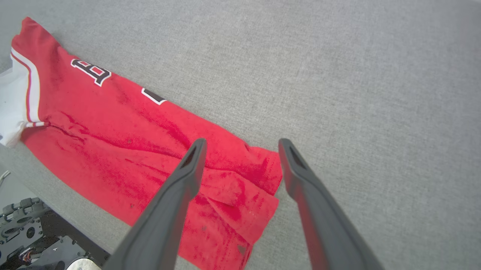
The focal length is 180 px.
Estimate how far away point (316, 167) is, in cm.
17.6
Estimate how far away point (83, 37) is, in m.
0.276
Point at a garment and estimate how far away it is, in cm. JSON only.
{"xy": [111, 136], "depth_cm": 20.6}
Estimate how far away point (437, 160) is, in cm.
16.7
